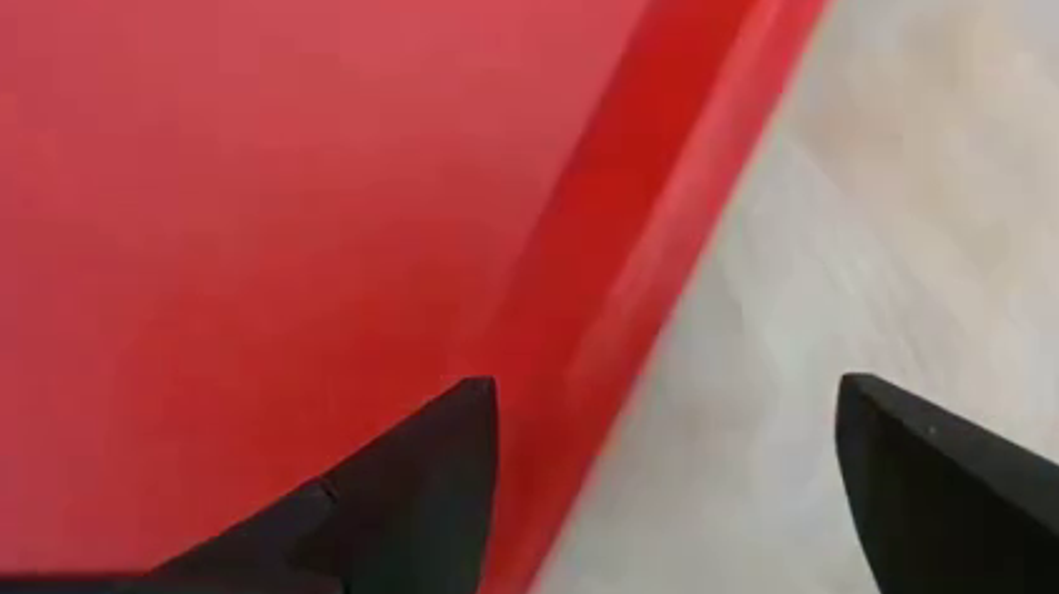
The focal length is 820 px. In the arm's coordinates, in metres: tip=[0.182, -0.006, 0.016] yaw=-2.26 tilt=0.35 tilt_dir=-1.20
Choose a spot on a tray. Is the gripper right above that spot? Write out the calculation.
Tray: pixel (154, 139)
Going straight down, the gripper lands at: (627, 377)
Offset right in the picture: about -0.074 m
Offset up in the picture: about 0.038 m
Picture right, in the arm's axes = (cos(yaw), sin(yaw)) = (cos(-2.26), sin(-2.26)) = (-0.636, -0.772)
Picture up, in the arm's axes = (-sin(yaw), cos(yaw)) = (0.772, -0.636)
Move = offset right * picture right + offset up * picture up = -0.074 * (-0.636, -0.772) + 0.038 * (0.772, -0.636) = (0.076, 0.033) m
Goal = tip + move = (0.182, -0.006) + (0.076, 0.033) = (0.258, 0.027) m
Distance to move = sqrt(0.076^2 + 0.033^2) = 0.083 m
Lined up (within 0.02 m)? 0.083 >= 0.02, so no
